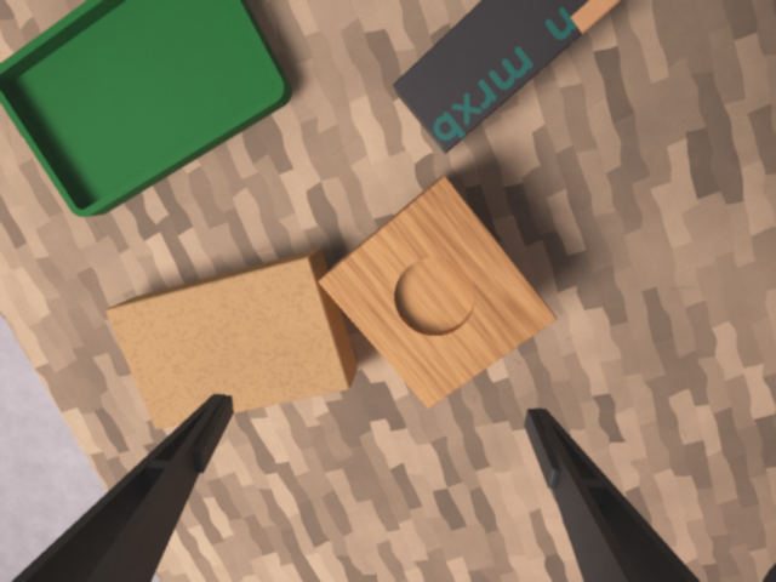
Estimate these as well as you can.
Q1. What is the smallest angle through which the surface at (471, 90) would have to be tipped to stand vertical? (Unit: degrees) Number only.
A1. 90

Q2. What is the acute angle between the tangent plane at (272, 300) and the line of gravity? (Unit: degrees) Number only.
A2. 90

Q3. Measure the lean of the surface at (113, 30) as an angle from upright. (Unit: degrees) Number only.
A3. 90

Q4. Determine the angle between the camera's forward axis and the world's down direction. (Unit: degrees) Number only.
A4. 15

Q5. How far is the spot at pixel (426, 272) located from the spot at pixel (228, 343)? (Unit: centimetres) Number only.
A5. 11

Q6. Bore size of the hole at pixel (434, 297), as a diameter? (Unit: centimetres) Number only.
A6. 4

